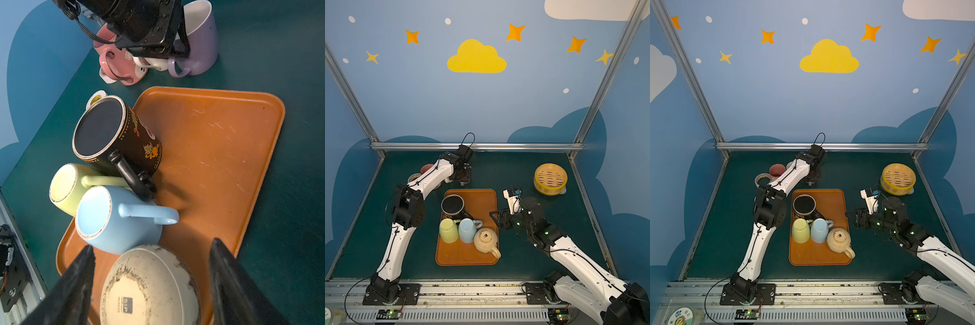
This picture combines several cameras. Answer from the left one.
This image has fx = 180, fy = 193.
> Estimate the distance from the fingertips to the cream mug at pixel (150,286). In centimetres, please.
The cream mug at pixel (150,286) is 9.6 cm away.
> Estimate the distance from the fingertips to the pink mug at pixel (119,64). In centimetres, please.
The pink mug at pixel (119,64) is 39.2 cm away.
